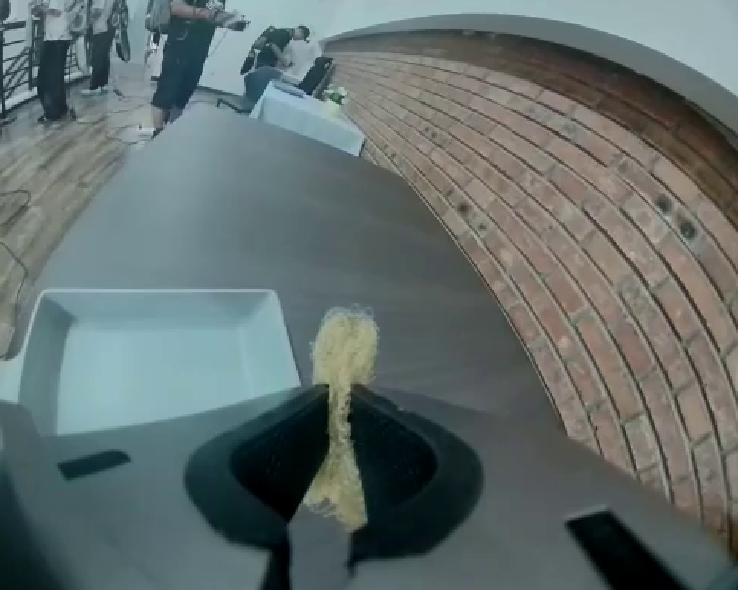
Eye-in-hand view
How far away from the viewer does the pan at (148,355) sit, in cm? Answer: 13.1 centimeters.
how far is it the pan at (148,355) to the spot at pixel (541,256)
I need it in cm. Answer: 69.9 centimeters.
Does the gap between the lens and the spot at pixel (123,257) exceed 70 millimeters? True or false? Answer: True.
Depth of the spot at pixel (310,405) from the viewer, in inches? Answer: 3.8 inches.
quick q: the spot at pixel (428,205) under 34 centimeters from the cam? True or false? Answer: False.
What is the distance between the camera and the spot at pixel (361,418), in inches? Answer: 3.9 inches.
